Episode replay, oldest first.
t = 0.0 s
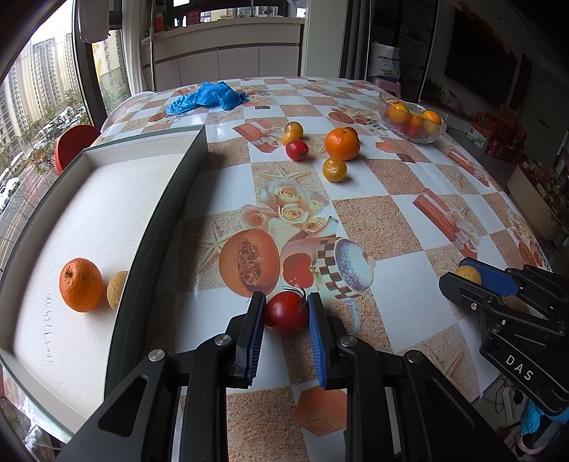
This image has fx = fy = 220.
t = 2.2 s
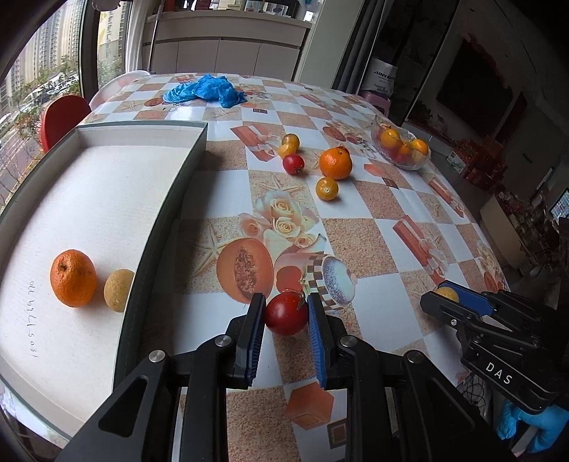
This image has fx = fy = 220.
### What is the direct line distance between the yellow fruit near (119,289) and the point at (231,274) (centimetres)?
approx. 7.8 centimeters

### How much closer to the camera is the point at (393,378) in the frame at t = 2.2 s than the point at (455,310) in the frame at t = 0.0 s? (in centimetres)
6.2 centimeters

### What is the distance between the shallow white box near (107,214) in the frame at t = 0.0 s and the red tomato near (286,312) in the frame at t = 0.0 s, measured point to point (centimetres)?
approx. 19.9 centimeters

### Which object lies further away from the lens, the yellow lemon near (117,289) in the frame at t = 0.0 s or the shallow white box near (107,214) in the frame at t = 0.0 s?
the shallow white box

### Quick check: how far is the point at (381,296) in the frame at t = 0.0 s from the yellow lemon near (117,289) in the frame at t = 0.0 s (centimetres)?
approx. 16.7 centimeters

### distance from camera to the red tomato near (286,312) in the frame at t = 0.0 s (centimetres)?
approx. 10.9 centimeters

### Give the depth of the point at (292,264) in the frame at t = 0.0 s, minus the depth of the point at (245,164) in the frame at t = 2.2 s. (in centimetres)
-8.0 centimeters

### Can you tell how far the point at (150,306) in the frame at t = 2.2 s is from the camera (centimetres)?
approx. 12.1 centimeters

